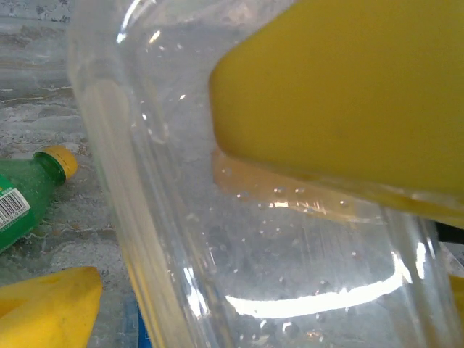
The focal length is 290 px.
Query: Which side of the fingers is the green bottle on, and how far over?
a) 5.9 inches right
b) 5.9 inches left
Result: b)
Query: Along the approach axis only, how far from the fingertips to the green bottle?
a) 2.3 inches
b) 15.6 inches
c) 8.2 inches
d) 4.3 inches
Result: d)
